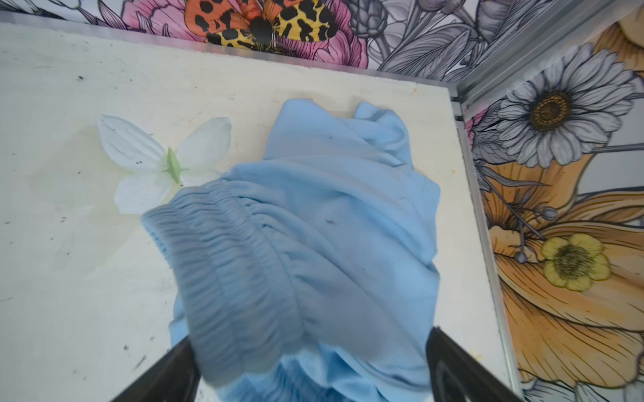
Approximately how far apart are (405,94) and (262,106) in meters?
0.183

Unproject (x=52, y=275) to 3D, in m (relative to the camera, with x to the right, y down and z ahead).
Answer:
(-0.190, 0.043, 0.162)

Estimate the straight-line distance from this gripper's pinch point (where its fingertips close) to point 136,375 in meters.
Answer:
0.160

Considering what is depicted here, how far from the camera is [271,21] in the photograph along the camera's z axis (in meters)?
0.235

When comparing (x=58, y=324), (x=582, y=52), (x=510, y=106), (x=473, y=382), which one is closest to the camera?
(x=473, y=382)

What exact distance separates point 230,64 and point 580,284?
44.3 cm

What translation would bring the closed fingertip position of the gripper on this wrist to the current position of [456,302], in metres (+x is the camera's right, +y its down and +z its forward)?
(0.158, 0.044, 0.157)

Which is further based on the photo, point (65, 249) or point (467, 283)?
point (467, 283)

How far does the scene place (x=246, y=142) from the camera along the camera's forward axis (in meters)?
0.220

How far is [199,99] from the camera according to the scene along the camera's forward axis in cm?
21.5

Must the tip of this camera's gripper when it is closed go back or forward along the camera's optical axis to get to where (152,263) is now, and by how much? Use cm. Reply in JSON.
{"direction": "forward", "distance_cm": 8.6}

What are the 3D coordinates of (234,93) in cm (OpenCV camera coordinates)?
(-8.2, -11.1, 22.7)

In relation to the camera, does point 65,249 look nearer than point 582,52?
Yes

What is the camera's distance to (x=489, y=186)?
0.344 m

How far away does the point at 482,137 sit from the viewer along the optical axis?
0.352 meters

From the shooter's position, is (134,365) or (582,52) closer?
(134,365)

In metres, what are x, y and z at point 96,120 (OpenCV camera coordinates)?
(-0.184, -0.072, 0.188)

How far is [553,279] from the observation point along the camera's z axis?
0.274 metres

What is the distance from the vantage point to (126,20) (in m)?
0.220

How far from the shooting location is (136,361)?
16.6 centimetres

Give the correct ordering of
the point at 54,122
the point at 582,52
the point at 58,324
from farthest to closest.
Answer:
the point at 582,52 > the point at 54,122 > the point at 58,324

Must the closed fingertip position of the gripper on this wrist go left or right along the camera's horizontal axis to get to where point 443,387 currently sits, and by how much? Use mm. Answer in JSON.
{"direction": "right", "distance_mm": 47}

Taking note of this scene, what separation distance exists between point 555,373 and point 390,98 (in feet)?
1.229

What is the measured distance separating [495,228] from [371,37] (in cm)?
30.6

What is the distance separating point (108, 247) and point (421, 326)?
9.84 inches

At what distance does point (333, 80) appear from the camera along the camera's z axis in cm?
26.2

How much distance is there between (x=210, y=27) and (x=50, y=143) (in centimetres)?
17.3
